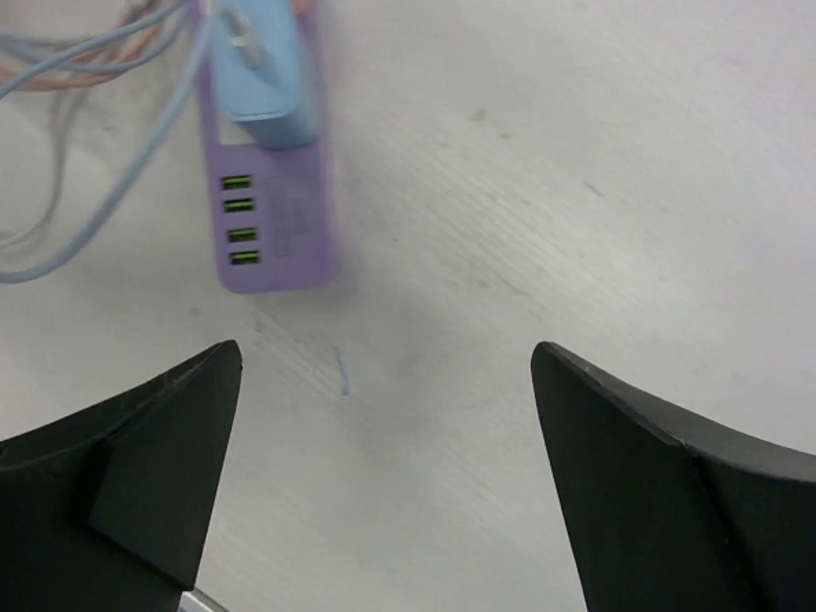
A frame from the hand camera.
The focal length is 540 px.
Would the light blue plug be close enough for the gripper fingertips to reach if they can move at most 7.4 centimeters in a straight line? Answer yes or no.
no
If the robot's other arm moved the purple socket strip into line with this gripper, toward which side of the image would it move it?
right
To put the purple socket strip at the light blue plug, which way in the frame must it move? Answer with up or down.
up
